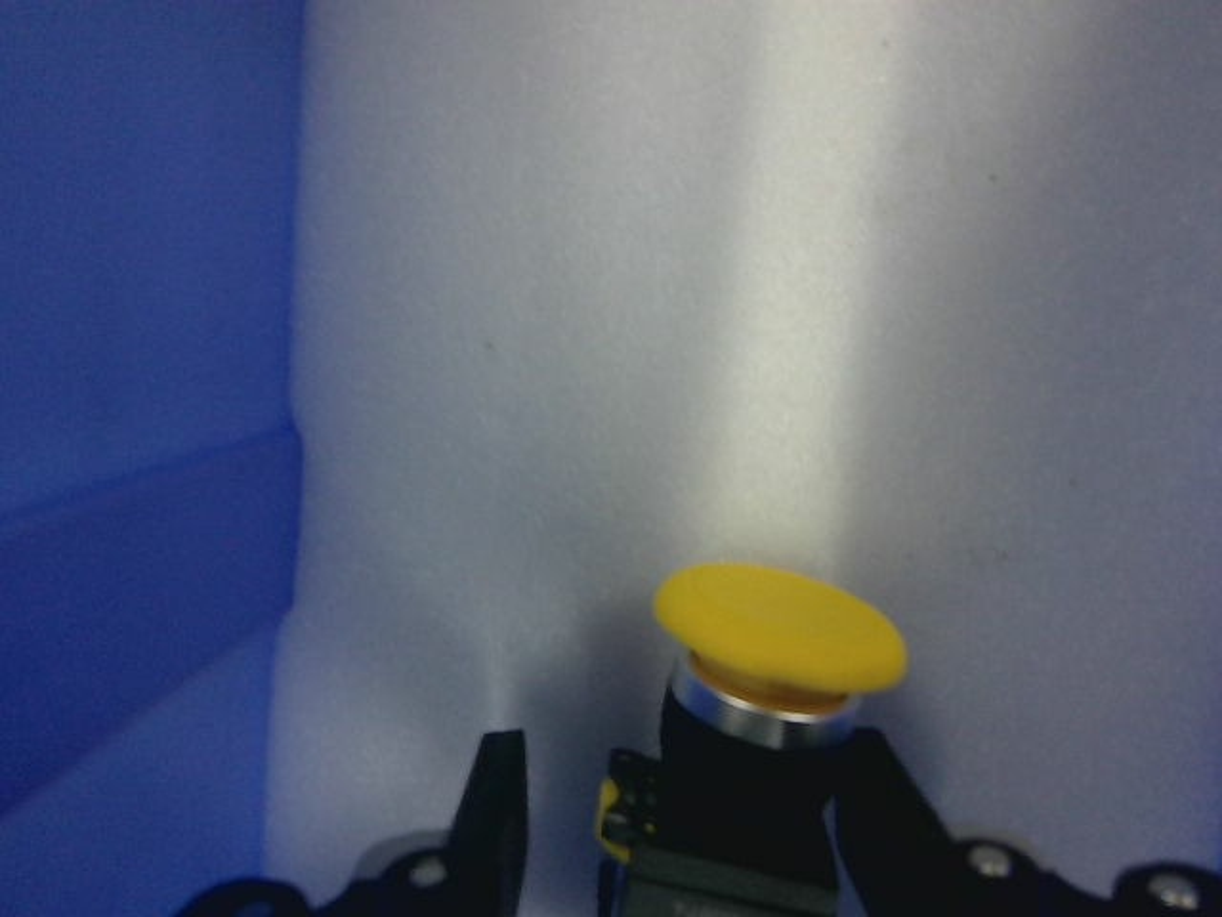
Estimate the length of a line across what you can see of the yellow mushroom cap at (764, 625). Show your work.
Physical size: about 4.5 cm
Opposite edges: (656, 602), (906, 657)
Apparent size = sqrt((906 - 656)^2 + (657 - 602)^2) = 256 px
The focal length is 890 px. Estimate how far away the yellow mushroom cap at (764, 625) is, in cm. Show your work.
Depth = focal length * physical size / apparent size = 890 * 4.5 / 256 = 15.6 cm
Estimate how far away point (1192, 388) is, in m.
0.157
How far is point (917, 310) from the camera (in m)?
0.159
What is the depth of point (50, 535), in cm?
10.8
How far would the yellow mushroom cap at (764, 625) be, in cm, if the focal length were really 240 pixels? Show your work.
Depth = focal length * physical size / apparent size = 240 * 4.5 / 256 = 4.2 cm
